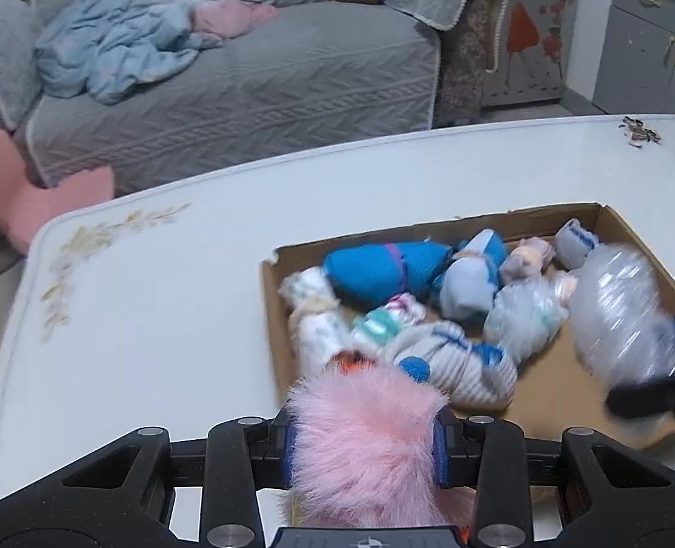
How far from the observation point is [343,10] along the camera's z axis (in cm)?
126.9

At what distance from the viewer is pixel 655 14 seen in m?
1.029

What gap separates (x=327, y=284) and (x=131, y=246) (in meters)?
0.238

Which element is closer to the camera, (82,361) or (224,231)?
(82,361)

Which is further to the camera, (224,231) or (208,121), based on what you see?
(208,121)

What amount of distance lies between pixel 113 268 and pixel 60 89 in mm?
924

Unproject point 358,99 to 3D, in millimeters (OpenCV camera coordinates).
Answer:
(49, -445, 1140)

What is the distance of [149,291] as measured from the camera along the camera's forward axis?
40.2 cm

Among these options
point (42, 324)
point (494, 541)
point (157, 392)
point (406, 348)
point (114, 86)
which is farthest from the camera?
point (114, 86)

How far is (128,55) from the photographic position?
0.977 meters

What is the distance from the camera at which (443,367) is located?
0.275 metres

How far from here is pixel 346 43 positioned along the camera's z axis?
3.556 ft

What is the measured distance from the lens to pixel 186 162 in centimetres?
110.5

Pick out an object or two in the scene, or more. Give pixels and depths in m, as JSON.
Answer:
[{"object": "cardboard box", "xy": [272, 322], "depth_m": 0.302}, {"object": "white table", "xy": [137, 322], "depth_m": 0.379}, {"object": "blue blanket", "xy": [137, 33], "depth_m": 0.996}]

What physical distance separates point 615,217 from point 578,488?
0.360m

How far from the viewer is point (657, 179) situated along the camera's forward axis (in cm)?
49.5

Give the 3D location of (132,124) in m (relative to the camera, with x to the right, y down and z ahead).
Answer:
(-0.491, -0.362, 1.012)

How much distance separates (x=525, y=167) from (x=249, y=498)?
51.9cm
